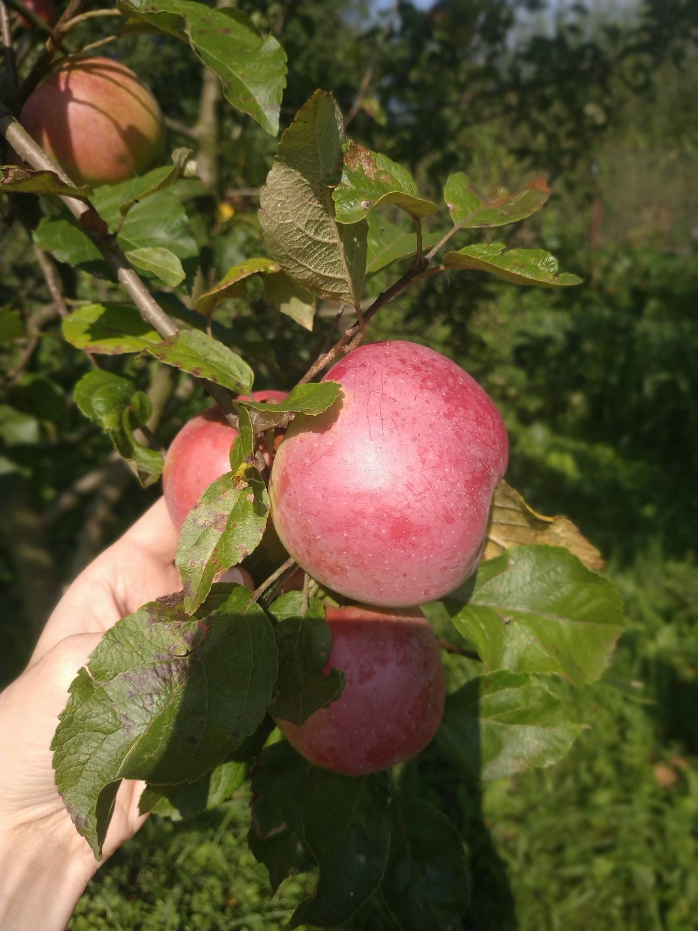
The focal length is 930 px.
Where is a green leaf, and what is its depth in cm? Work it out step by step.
Pixel: (163, 700)
Edge pixels: (62, 795), (259, 609)
Size in pixels = sqrt((259 - 62)**2 + (795 - 609)**2) = 271 px
True size ~ 8.2 cm
Distance from the camera = focal length * true size / size in pixels = 930 * 8.2 / 271 = 28.1 cm
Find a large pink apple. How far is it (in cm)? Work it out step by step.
Pixel: (390, 476)
Edge pixels: (349, 596), (434, 352)
Size in pixels = sqrt((434 - 349)**2 + (596 - 352)**2) = 258 px
True size ~ 8.0 cm
Distance from the camera = focal length * true size / size in pixels = 930 * 8.0 / 258 = 28.8 cm
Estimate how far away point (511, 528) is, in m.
0.356
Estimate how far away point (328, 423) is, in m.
0.290
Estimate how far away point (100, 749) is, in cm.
27.5
